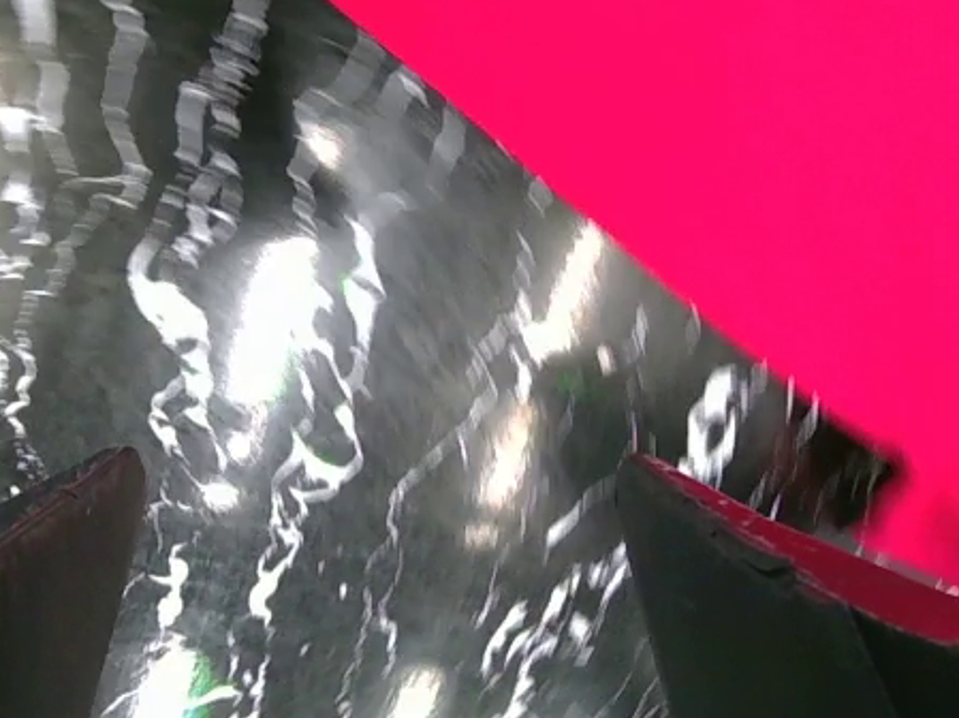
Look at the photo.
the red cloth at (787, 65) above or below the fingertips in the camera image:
above
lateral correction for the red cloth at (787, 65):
right
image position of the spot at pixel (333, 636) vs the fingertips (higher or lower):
lower
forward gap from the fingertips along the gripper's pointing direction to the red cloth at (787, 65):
181 millimeters
